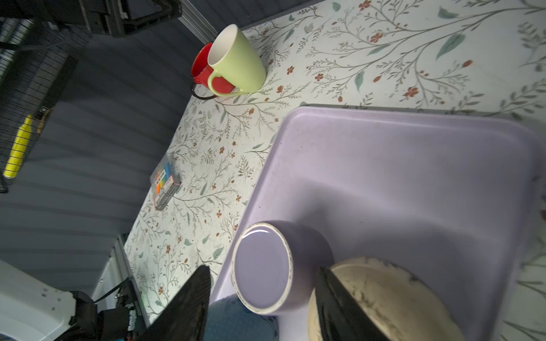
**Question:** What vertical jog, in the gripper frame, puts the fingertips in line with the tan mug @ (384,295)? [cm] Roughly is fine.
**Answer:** Down 4 centimetres.

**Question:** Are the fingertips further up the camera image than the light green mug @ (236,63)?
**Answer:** Nope.

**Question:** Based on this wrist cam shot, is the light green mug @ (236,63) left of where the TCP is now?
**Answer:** Yep.

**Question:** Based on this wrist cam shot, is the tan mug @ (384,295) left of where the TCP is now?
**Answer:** Nope.

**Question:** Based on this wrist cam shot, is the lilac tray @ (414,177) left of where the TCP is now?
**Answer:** Nope.

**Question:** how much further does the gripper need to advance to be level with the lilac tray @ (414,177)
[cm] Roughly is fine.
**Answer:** 11 centimetres.

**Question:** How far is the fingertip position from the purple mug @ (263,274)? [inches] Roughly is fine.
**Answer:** 4 inches.

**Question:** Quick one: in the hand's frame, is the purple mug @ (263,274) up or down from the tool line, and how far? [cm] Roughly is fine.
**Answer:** Down 8 centimetres.

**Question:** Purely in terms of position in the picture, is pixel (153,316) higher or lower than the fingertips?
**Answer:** Lower.

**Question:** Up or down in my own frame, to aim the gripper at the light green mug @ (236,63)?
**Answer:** Up.

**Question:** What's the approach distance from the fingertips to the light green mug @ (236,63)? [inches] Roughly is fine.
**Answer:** 13 inches.

